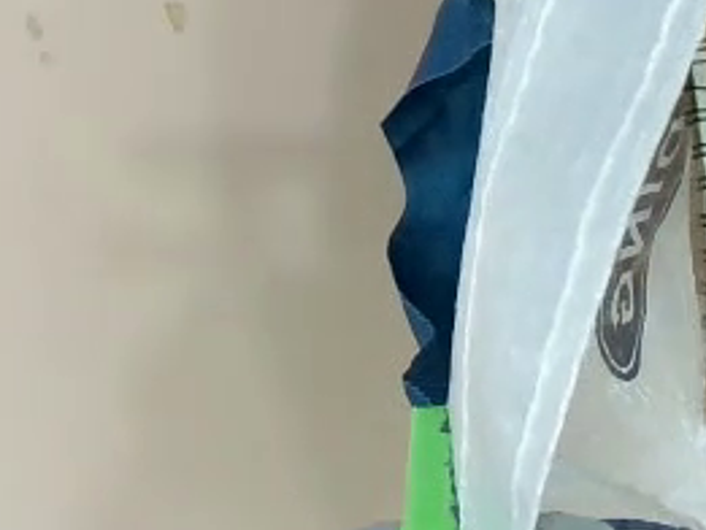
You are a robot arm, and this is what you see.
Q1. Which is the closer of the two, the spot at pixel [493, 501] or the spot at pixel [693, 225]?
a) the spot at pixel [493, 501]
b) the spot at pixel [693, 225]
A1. a

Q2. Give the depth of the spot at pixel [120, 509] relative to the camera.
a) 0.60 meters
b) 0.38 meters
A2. b

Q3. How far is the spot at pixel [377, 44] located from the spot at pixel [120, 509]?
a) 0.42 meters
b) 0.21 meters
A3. b

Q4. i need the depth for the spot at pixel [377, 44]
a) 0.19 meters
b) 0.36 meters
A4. b

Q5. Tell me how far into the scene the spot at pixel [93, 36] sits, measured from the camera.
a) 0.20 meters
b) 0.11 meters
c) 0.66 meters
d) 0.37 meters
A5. d

